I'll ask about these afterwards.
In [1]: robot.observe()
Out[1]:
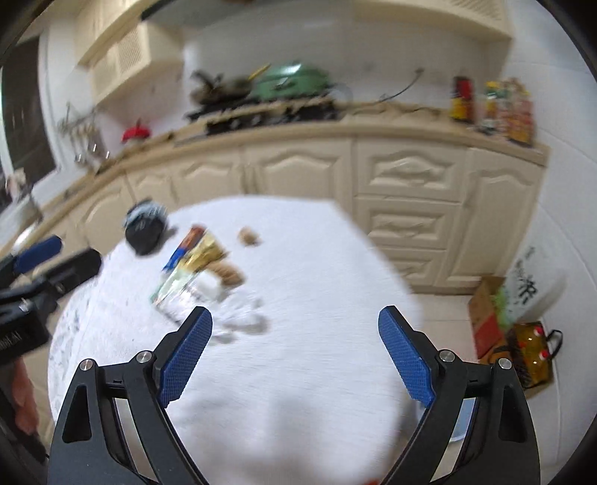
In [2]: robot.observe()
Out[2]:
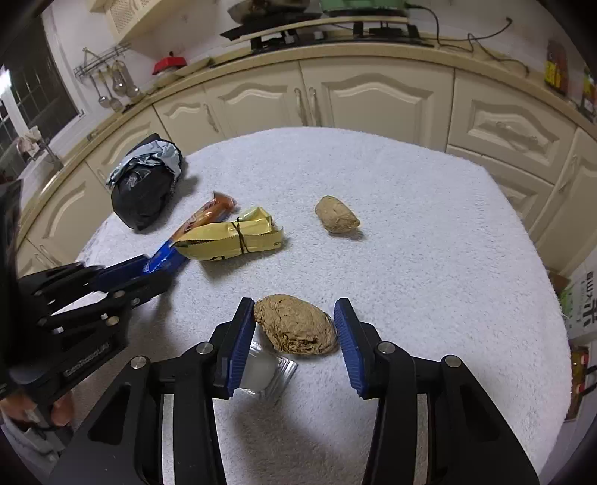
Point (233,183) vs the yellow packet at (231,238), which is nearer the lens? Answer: The yellow packet at (231,238).
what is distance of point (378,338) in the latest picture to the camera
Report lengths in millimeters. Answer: 85 millimetres or so.
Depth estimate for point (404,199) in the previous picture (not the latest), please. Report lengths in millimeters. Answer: The depth is 718 millimetres.
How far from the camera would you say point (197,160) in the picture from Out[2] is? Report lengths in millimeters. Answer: 272 millimetres from the camera.
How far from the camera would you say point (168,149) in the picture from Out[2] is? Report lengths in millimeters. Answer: Around 204 millimetres.
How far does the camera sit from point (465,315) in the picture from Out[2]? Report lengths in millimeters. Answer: Point (465,315) in the picture from Out[2] sits about 96 millimetres away.
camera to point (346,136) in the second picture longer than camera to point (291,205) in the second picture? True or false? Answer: true
